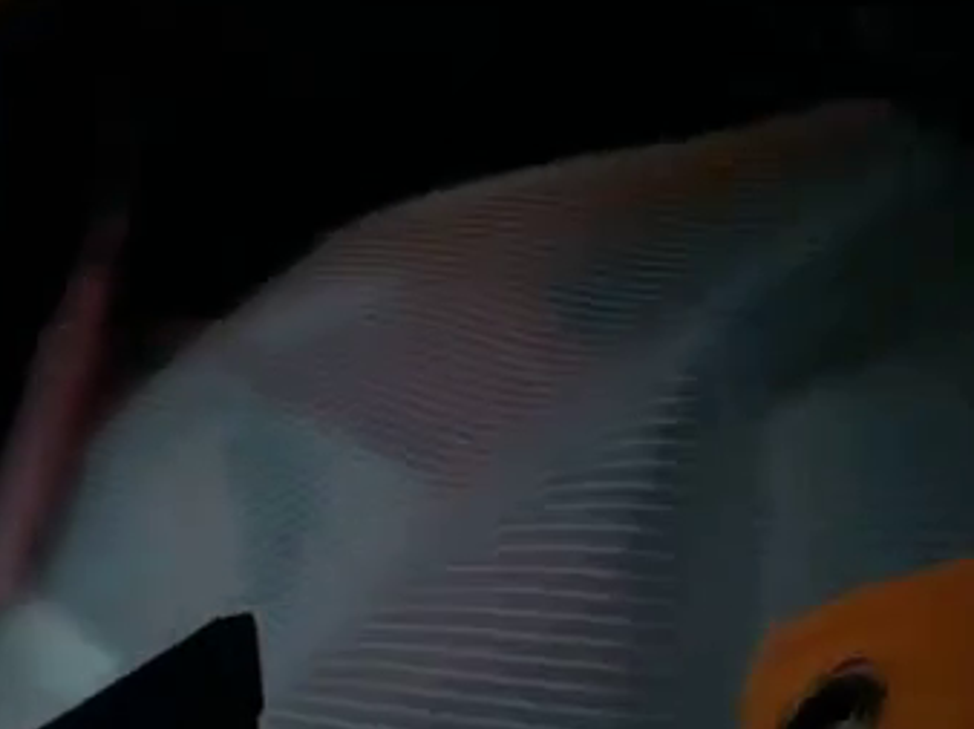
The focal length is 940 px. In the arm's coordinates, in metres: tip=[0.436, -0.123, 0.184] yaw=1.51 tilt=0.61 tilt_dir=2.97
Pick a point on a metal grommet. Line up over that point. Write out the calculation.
Metal grommet: at (831, 721)
Spot straight below the gripper: (397, 688)
Offset right in the picture ≈ 0.027 m
Offset up in the picture ≈ -0.009 m
Picture right, in the arm's axes = (cos(yaw), sin(yaw)) = (cos(1.51), sin(1.51)) = (0.061, 0.998)
Picture up, in the arm's axes = (-sin(yaw), cos(yaw)) = (-0.998, 0.061)
Move = offset right × picture right + offset up × picture up = 0.027 × (0.061, 0.998) + (-0.009) × (-0.998, 0.061) = (0.011, 0.026) m
New position = tip + move = (0.436, -0.123) + (0.011, 0.026) = (0.447, -0.097) m
Length of the move = √(0.011² + 0.026²) = 0.028 m
Already lined up (within 0.02 m)? 0.028 ≥ 0.02, so no
